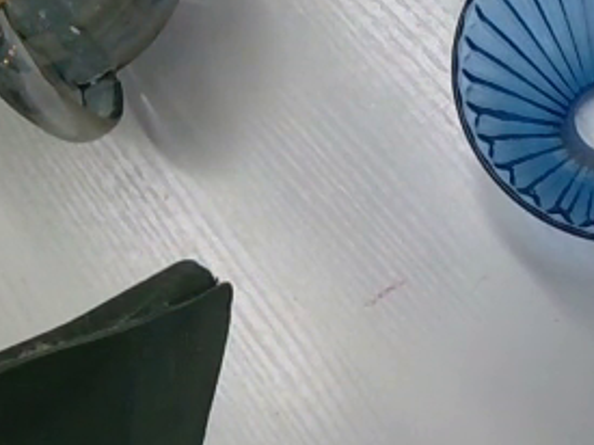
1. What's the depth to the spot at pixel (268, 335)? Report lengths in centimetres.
31.0
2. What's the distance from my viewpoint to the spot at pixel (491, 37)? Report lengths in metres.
0.230
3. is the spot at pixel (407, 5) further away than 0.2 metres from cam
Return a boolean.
true
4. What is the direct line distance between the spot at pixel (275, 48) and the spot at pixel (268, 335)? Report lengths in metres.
0.105
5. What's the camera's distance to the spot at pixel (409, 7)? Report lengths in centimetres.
30.6
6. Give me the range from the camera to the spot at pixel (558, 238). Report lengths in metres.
0.285
